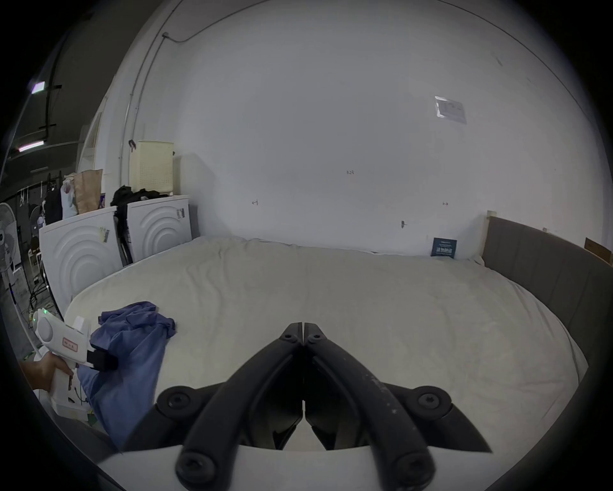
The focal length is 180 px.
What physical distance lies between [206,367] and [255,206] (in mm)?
1094

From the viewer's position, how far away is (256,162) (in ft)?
3.735

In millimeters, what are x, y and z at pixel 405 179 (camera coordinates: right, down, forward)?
(576, -386, 912)

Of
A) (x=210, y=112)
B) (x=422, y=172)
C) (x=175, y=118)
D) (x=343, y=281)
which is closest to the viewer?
(x=343, y=281)

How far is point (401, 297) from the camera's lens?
0.537 metres

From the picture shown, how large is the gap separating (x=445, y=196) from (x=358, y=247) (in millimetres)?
643

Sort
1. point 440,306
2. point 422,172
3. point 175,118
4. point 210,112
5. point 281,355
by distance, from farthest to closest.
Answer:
point 175,118 > point 210,112 > point 422,172 > point 440,306 > point 281,355

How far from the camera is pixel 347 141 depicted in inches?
37.24

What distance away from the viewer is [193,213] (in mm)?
1428

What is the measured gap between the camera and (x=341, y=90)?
0.850 m

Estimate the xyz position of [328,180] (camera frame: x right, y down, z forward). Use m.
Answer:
(0.128, -0.394, 1.045)

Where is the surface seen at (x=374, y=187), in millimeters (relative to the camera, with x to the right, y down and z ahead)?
(397, -340, 979)

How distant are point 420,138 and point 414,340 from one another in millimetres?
1063

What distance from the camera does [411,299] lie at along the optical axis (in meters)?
0.519

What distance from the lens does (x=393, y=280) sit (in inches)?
25.89

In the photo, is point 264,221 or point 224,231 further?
point 224,231

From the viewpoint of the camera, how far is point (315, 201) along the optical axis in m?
1.098

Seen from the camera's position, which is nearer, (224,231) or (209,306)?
(209,306)

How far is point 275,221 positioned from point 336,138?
2.190ft

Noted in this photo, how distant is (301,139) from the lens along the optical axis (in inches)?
40.01

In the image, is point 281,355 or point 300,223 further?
point 300,223

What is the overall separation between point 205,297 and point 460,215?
4.502 feet

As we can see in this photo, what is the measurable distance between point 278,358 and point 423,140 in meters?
1.224
